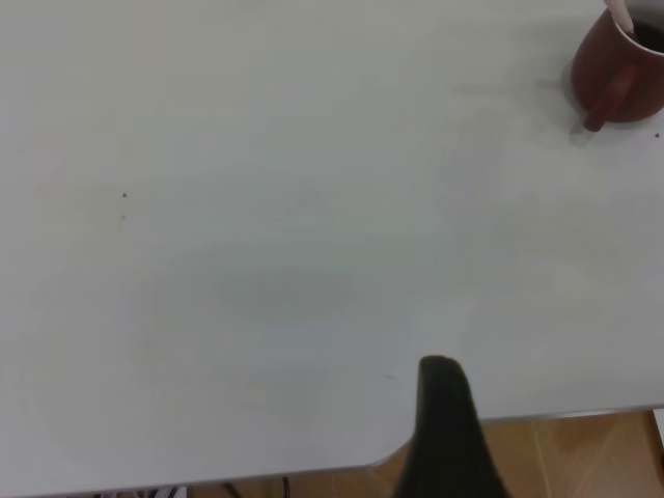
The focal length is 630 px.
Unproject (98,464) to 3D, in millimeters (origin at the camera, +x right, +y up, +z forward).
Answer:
(-169, -146, 450)

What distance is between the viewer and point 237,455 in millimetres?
454

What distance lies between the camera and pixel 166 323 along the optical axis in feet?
1.620

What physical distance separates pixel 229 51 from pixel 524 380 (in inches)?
15.71

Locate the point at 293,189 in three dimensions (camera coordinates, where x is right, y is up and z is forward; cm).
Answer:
(-4.0, 5.8, 54.7)

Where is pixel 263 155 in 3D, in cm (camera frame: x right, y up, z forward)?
(-6.7, 9.0, 56.1)

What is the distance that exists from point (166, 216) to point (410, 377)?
240 millimetres

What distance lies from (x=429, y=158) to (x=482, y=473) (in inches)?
19.50

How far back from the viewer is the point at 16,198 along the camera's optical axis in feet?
1.754

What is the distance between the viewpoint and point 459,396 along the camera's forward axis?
0.108 meters

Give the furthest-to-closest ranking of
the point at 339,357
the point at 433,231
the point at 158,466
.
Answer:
the point at 433,231 > the point at 339,357 > the point at 158,466

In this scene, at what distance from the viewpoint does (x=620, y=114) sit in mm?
558

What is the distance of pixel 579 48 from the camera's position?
0.576 meters

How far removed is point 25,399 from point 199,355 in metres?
0.127

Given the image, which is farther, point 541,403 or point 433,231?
point 433,231

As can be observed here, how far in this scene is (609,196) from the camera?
553 millimetres

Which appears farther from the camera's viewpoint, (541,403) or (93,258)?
(93,258)

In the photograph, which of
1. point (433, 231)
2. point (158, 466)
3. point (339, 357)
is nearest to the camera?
point (158, 466)

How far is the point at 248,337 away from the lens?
49.1 centimetres

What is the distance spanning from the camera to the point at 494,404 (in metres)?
0.474

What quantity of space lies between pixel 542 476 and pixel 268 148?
1072mm

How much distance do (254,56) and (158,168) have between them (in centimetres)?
14.8
